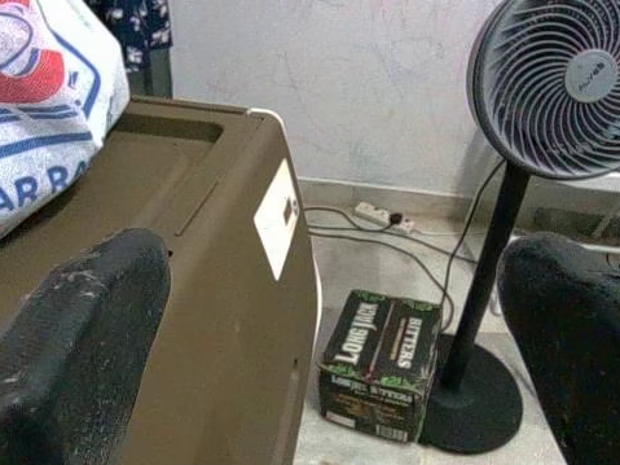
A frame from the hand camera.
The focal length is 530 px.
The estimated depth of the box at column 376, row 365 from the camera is 0.916 m.
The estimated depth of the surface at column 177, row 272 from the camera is 0.239 m.
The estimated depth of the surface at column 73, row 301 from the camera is 0.067 m.
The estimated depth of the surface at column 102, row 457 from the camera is 0.073 m.
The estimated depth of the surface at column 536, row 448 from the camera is 0.969 m.
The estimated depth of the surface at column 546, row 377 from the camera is 0.087 m.
